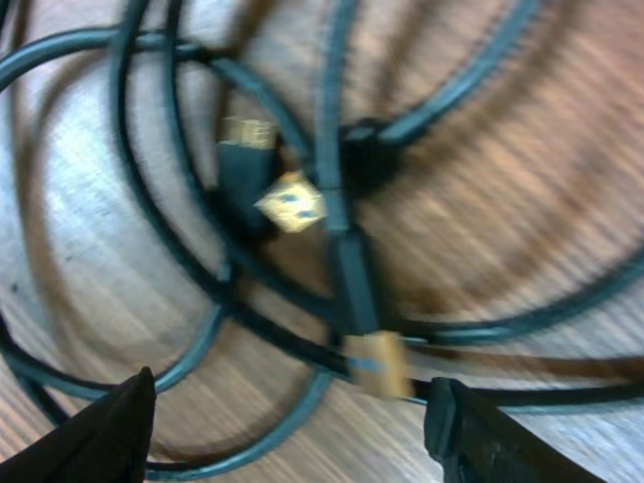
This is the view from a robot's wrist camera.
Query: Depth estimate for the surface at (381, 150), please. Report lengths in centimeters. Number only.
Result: 10.0
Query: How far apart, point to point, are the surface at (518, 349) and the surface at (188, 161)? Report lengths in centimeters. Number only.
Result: 9.6
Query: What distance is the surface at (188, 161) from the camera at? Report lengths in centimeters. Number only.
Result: 11.2
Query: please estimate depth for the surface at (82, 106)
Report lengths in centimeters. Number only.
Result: 12.1
